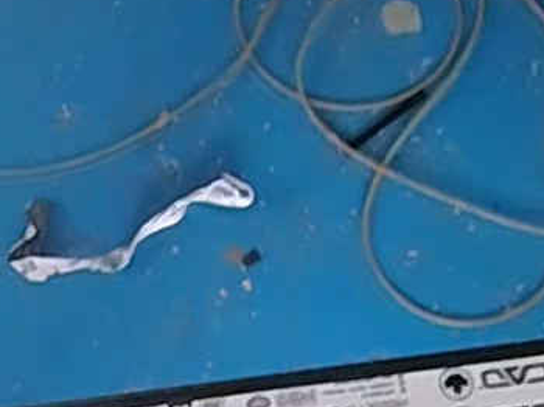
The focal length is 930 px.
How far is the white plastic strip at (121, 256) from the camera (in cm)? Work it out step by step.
Edges: (12, 246), (250, 207)
Actual span ≈ 37.8 cm
Span in the image = sqrt((250 - 12)^2 + (246 - 207)^2) = 241 px
Depth = focal length * actual span / span in the image = 930 * 37.8 / 241 = 145.9 cm
